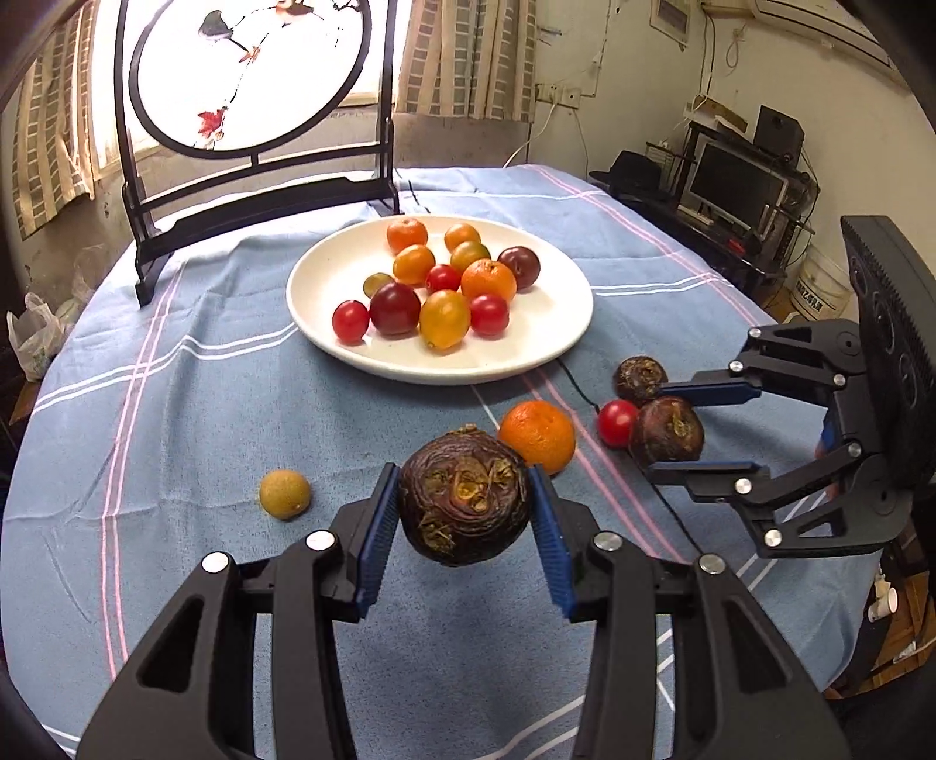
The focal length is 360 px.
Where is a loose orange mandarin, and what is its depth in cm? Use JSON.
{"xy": [537, 435], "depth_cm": 18.2}
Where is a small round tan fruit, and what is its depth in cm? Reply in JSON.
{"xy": [285, 494], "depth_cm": 15.7}
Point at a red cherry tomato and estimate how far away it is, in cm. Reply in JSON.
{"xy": [615, 422], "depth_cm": 20.7}
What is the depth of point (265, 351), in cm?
25.1
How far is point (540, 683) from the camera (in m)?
0.12
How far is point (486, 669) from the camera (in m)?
0.12
